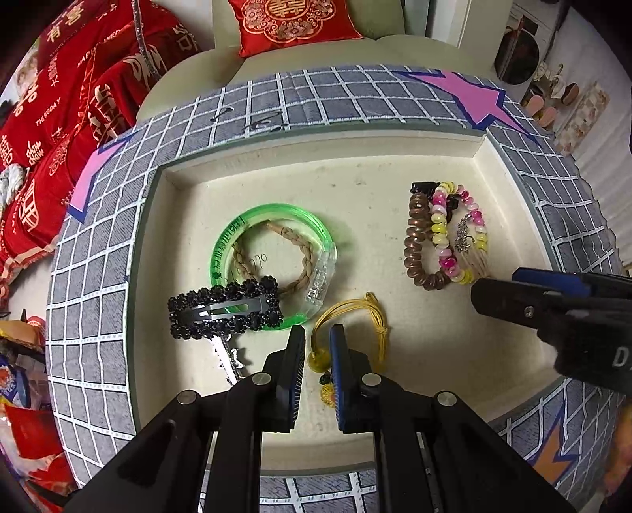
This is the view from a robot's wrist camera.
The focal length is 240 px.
1. depth check: the spot at pixel (477, 289) vs the spot at pixel (456, 334), which is farther
Answer in JSON.
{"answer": "spot at pixel (456, 334)"}
2. depth check: the spot at pixel (139, 174) vs the spot at pixel (484, 223), which is farther
Answer in JSON.
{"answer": "spot at pixel (139, 174)"}
3. depth check: the spot at pixel (486, 173) vs the spot at pixel (377, 313), which is farther
Answer in JSON.
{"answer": "spot at pixel (486, 173)"}
4. please estimate depth for the spot at pixel (130, 374)
(in cm) Answer in JSON.
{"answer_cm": 10.3}
